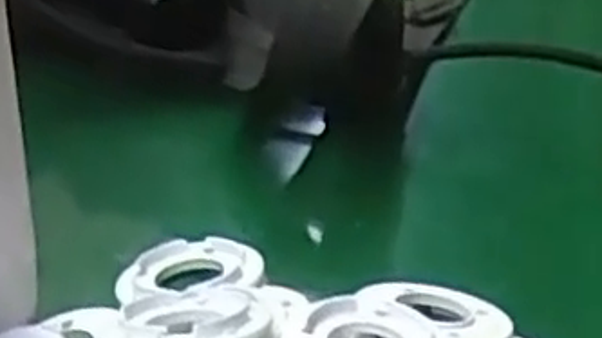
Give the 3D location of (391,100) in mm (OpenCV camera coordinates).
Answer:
(35, -27, 451)

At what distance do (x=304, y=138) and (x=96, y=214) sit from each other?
10.9 cm

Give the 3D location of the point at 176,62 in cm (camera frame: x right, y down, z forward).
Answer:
(-4.8, -4.1, 43.8)

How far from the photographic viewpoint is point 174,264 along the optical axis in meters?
0.35

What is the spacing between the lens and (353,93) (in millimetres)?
439

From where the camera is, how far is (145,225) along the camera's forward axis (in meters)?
0.50

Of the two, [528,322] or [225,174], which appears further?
[528,322]

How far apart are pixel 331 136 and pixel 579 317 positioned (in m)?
0.26

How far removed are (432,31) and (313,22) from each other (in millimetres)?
105

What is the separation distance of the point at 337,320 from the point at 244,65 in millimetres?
123

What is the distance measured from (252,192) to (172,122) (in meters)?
0.05

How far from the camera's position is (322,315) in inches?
12.05

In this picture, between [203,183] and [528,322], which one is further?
[528,322]

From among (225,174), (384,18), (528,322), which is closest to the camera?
(384,18)

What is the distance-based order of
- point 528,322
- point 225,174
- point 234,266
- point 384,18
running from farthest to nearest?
point 528,322 > point 225,174 > point 384,18 > point 234,266

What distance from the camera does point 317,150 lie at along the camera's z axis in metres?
0.46

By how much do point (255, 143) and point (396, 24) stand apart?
2.91 inches

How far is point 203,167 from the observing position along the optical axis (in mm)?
465

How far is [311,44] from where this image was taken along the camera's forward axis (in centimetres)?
41.9

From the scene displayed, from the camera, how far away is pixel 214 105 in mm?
439

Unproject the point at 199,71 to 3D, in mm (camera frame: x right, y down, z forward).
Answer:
(-39, -37, 436)

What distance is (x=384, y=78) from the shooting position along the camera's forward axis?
0.44 metres

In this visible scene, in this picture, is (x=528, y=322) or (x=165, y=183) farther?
(x=528, y=322)
